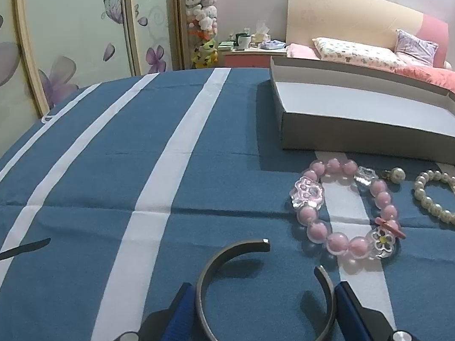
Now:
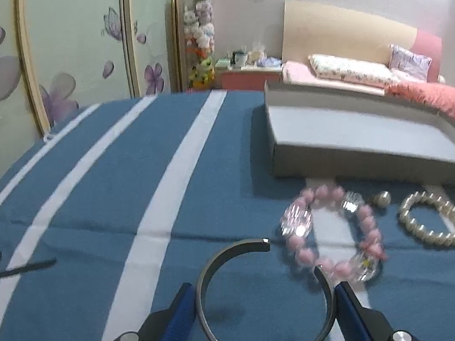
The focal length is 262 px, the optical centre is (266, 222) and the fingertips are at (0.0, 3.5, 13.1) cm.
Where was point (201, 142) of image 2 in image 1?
[204, 116]
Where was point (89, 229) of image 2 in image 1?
[85, 206]
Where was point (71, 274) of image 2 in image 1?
[65, 254]
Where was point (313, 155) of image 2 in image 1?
[323, 125]
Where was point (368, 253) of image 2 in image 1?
[385, 230]
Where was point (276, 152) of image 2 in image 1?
[284, 122]
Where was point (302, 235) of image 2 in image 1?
[314, 207]
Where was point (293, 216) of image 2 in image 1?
[304, 189]
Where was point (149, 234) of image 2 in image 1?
[148, 208]
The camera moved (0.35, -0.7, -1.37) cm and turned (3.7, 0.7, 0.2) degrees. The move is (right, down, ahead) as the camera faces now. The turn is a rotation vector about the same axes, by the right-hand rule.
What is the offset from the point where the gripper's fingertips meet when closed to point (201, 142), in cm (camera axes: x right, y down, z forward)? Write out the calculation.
Match in image 1: (204, 116)
Lens distortion: too large to triangulate
Depth ≈ 27.7 cm
Right of the camera ≈ -7.4 cm
Down from the camera ≈ -9.0 cm
From the fingertips = (right, down, depth) - fingertips = (-7.4, -9.0, 27.7) - (0.0, 3.5, 13.1) = (-7.4, -12.5, 14.6) cm
Would closing now pinch that exact spot? no
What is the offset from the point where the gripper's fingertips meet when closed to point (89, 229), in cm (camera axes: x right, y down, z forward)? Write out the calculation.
Match in image 1: (85, 206)
Lens distortion: too large to triangulate
Depth ≈ 17.8 cm
Right of the camera ≈ -14.5 cm
Down from the camera ≈ 0.6 cm
From the fingertips = (right, down, depth) - fingertips = (-14.5, 0.6, 17.8) - (0.0, 3.5, 13.1) = (-14.5, -2.9, 4.7) cm
Would closing now pinch that exact spot? no
